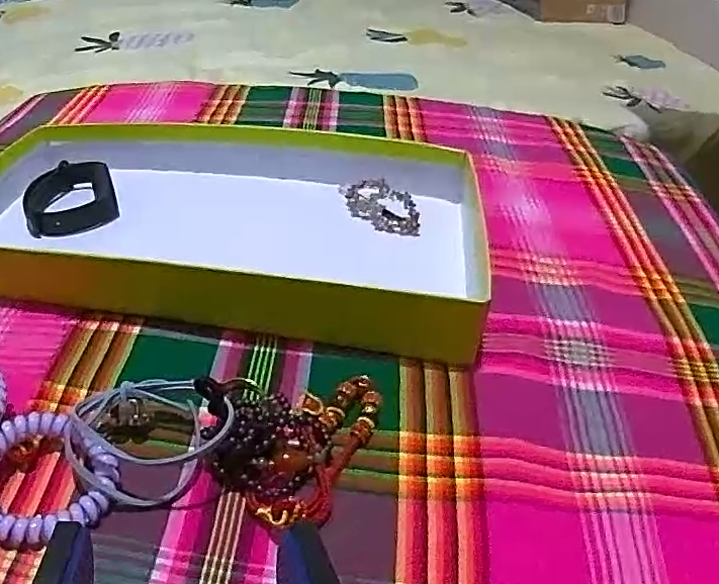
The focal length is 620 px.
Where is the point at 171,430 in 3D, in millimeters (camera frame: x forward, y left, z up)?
(218, 69, -51)

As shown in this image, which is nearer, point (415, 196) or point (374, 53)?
point (415, 196)

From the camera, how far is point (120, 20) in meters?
1.083

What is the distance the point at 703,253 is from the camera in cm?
37.4

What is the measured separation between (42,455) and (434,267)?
0.676ft

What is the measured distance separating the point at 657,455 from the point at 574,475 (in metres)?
0.045

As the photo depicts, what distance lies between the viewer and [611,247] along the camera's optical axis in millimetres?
362

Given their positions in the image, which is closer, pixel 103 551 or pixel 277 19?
pixel 103 551

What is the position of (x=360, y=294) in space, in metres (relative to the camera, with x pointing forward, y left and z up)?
(0.244, 0.000, -0.001)

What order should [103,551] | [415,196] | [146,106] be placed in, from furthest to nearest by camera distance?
[146,106], [415,196], [103,551]

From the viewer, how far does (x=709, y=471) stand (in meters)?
0.233

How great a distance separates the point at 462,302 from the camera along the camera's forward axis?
242mm

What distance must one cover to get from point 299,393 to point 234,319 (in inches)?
1.79

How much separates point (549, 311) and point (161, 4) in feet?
3.889

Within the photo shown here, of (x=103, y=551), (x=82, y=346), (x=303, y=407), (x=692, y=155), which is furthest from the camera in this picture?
(x=692, y=155)

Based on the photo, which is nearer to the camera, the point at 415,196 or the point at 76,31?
the point at 415,196

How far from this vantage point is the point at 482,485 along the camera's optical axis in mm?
214

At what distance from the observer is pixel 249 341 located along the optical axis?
10.30 inches

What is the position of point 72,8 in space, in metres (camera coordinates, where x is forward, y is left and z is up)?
(1.156, 0.570, 0.644)

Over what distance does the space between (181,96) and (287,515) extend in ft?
1.345

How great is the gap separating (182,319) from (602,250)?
0.248 meters

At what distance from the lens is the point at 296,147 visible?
14.62 inches

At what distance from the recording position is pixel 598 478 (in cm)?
22.4
